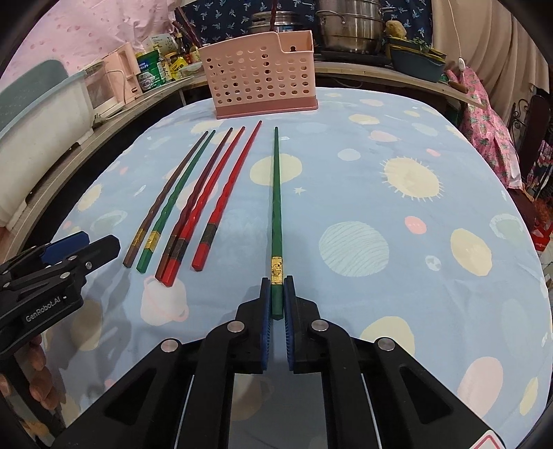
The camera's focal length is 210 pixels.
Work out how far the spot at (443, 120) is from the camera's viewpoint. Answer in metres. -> 0.281 m
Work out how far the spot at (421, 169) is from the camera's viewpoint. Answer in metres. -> 0.184 m
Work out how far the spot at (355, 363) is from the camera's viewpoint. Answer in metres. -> 0.052 m
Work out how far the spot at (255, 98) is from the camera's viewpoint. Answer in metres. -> 0.308 m
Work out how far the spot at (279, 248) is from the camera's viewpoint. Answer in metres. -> 0.144 m
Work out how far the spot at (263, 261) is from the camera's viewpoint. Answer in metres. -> 0.143 m
